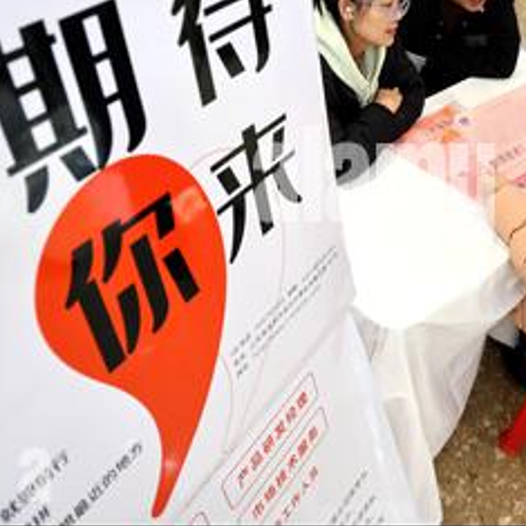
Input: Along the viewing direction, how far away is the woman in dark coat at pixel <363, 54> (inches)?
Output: 96.8 in
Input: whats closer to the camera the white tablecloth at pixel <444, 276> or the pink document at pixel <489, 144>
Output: The white tablecloth
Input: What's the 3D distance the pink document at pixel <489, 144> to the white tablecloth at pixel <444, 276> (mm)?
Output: 506 mm
